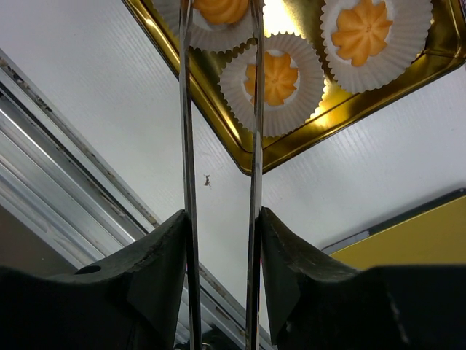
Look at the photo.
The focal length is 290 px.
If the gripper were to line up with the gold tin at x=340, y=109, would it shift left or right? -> right
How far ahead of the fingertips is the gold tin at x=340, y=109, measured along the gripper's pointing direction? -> about 0.102 m
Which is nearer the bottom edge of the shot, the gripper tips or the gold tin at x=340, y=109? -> the gripper tips
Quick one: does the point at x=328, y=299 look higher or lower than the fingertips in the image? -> lower
